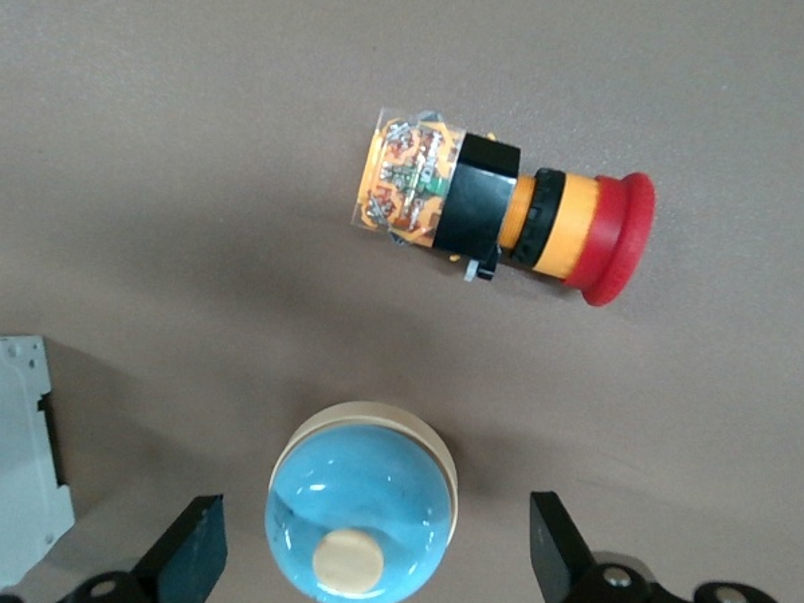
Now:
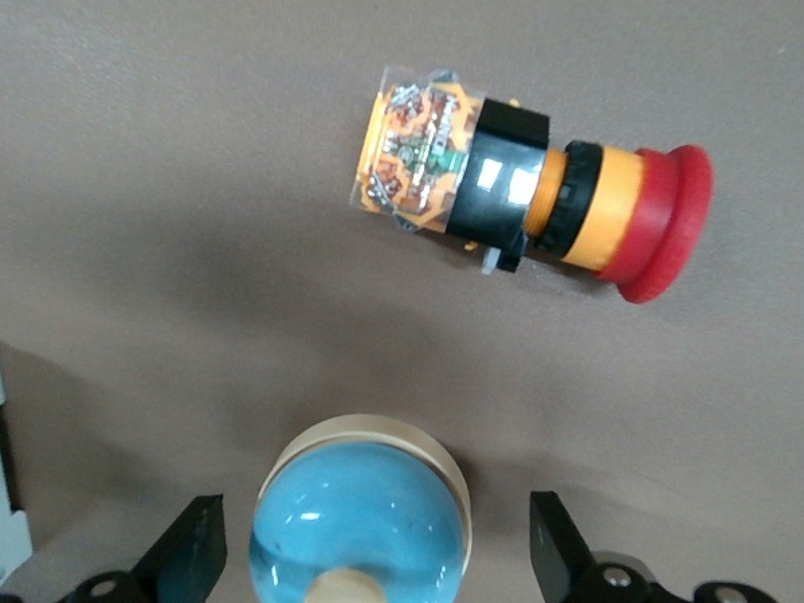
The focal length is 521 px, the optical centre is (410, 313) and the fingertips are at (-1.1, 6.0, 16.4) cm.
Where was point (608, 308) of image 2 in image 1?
[577, 309]
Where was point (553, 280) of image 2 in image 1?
[529, 284]
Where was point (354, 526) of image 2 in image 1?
[355, 495]
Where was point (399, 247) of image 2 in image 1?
[394, 257]
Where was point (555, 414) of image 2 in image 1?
[530, 400]
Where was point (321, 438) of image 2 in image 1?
[327, 421]
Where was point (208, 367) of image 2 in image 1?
[228, 360]
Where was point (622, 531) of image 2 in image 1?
[590, 504]
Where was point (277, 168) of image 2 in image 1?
[288, 187]
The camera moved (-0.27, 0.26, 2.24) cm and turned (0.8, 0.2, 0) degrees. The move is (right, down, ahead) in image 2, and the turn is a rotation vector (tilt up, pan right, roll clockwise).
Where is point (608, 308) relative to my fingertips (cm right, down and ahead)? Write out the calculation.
Same point in image 1: (577, 309)
Lens distortion: small
With the camera's turn undone = (577, 309) rotated by (-0.8, -0.2, 0) degrees = (575, 316)
Shift in x = 575 - 608 = -33 px
Pixels from centre = 575 - 410 = 165 px
Depth = (focal length * move right - pixels from centre * move ahead) / shift = (521 * (-0.27) - 165 * 2.24) / (-33) = (-140.67 - 369.6) / (-33) = -510.27 / (-33) = 15.5 cm
Right of the camera = (x - centre x) * depth / focal length = (608 - 410) * 15.5 / 521 = 5.9 cm
Down from the camera = (y - centre y) * depth / focal length = (308 - 313) * 15.5 / 521 = -0.1 cm
Offset = (right, down, depth) - fingertips = (5.9, -0.1, 15.5) - (-1.1, 6.0, 16.4) = (7.0, -6.1, -0.9) cm
Would closing now pinch that exact spot? no
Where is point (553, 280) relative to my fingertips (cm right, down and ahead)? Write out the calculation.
Same point in image 1: (529, 284)
Lens distortion: small
With the camera's turn undone = (529, 284) rotated by (-0.8, -0.2, 0) degrees = (527, 291)
Shift in x = 527 - 553 = -26 px
Pixels from centre = 527 - 410 = 117 px
Depth = (focal length * move right - pixels from centre * move ahead) / shift = (521 * (-0.27) - 117 * 2.24) / (-26) = (-140.67 - 262.08) / (-26) = -402.75 / (-26) = 15.5 cm
Right of the camera = (x - centre x) * depth / focal length = (553 - 410) * 15.5 / 521 = 4.3 cm
Down from the camera = (y - centre y) * depth / focal length = (280 - 313) * 15.5 / 521 = -1.0 cm
Offset = (right, down, depth) - fingertips = (4.3, -1.0, 15.5) - (-1.1, 6.0, 16.4) = (5.4, -7.0, -0.9) cm
Would closing now pinch that exact spot? no
